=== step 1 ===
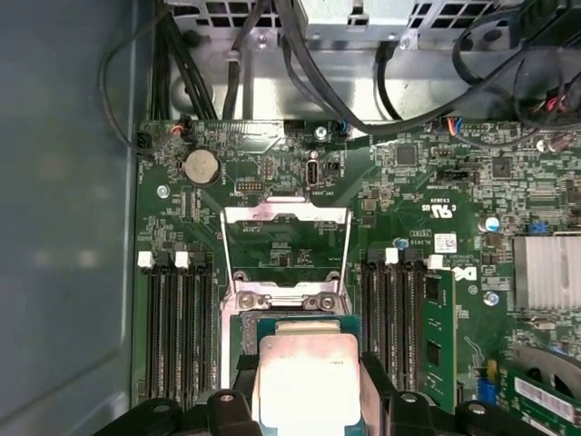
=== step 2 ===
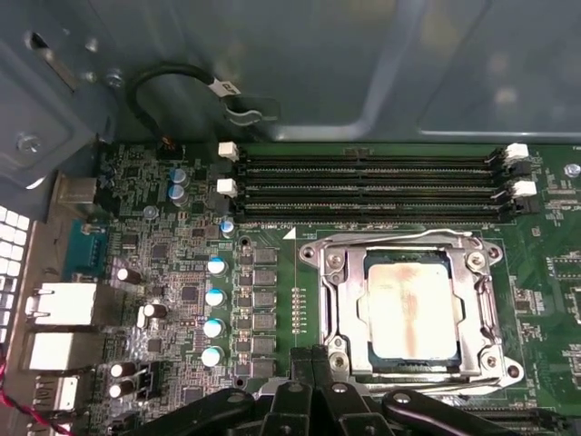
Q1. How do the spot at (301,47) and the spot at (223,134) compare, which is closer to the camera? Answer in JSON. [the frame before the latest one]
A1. {"estimate": "spot at (301,47)"}

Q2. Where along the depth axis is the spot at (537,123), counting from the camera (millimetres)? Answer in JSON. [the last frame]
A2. {"estimate_mm": 186}

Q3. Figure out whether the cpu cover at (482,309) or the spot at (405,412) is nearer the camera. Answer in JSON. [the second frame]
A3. {"estimate": "spot at (405,412)"}

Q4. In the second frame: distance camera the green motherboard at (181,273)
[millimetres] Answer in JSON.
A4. {"estimate_mm": 178}

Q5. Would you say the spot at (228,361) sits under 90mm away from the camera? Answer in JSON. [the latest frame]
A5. {"estimate": false}

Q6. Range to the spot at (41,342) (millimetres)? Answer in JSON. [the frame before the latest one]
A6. {"estimate_mm": 137}

